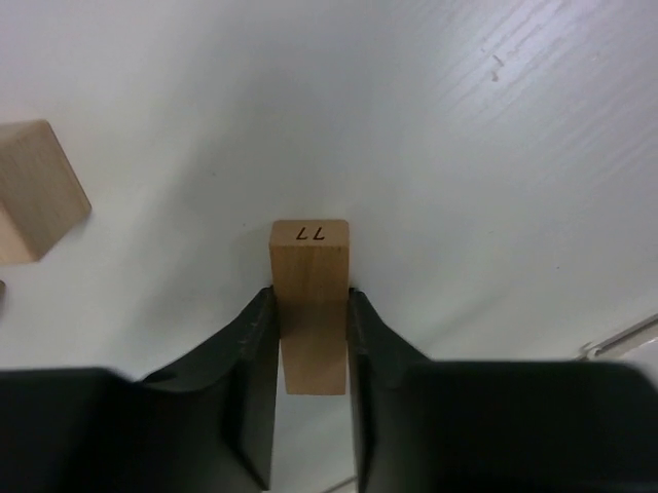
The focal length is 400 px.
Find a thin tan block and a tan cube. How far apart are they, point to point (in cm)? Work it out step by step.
Thin tan block: pixel (309, 251), depth ≈ 12.1 cm
Tan cube: pixel (44, 200), depth ≈ 10.8 cm
Difference across the image ≈ 7.3 cm
Depth difference = 12.1 − 10.8 = 1.3 cm
Distance = √(difference across the image² + depth difference²) = √(7.3² + 1.3²) = 7.4 cm
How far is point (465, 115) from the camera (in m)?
0.112
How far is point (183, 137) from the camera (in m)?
0.116
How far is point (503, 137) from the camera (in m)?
0.116
